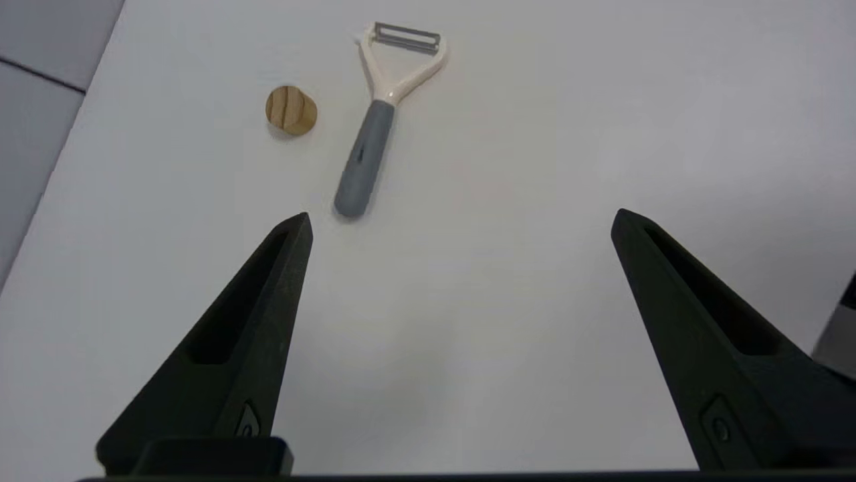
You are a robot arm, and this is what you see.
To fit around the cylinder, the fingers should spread 0.038 m.
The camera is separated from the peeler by 0.305 m.
